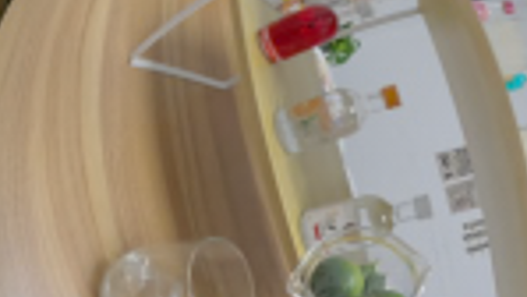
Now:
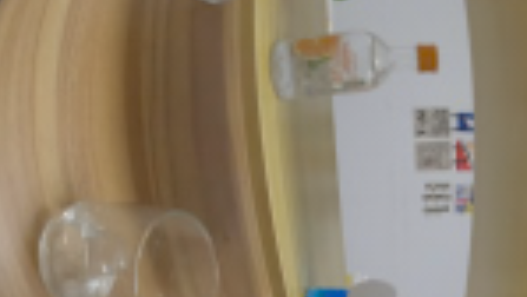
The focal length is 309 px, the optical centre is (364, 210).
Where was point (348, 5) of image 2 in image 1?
[349, 66]
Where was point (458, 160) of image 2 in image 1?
hidden
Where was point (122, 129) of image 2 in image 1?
[165, 198]
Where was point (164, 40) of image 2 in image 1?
[188, 124]
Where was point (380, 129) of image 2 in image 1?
[407, 180]
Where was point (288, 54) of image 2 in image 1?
[286, 118]
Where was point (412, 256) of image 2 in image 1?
out of view
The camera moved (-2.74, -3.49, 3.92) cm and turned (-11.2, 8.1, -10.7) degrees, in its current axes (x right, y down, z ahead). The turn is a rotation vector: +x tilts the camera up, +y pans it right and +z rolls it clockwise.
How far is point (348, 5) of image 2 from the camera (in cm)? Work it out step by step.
Match in image 1: (349, 66)
Lens distortion: too large to triangulate
Depth by eye: about 168.2 cm
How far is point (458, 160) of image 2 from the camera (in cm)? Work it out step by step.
Match in image 1: hidden, so can't triangulate
Depth by eye: about 194.8 cm
